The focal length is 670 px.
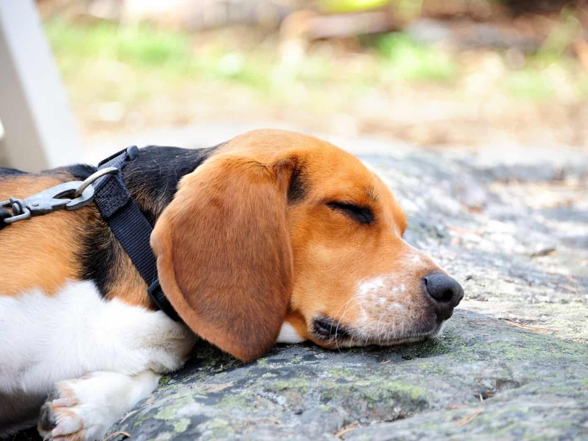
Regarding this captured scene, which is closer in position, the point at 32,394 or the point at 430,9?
the point at 32,394

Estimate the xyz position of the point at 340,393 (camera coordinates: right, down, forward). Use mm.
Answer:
(159, 599, 2300)

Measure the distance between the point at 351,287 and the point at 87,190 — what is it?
1.21 meters

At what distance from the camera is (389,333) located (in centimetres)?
262

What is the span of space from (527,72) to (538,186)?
5162mm

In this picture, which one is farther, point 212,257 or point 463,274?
point 463,274

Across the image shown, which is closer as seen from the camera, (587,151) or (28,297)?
(28,297)

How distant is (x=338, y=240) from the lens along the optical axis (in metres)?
2.77

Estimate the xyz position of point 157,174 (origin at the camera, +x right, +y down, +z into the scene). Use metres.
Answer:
(-0.60, -0.20, 2.97)

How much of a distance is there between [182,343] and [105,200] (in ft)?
2.27

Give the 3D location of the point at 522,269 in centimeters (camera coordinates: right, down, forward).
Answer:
(139, 30, 402)

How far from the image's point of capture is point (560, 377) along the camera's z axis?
2245 millimetres

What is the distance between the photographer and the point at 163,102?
9738 mm

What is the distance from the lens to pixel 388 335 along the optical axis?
2624 mm

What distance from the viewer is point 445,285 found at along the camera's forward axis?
103 inches

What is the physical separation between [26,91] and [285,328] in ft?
11.8

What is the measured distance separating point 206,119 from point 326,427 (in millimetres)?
7438

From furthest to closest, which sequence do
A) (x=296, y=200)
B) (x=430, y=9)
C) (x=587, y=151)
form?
(x=430, y=9), (x=587, y=151), (x=296, y=200)

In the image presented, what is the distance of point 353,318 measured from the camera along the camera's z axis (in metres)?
2.64

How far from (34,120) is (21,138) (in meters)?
0.22

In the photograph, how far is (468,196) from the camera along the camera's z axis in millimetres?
5766

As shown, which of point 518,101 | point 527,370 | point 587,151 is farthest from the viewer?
point 518,101

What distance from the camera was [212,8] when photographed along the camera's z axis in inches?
511
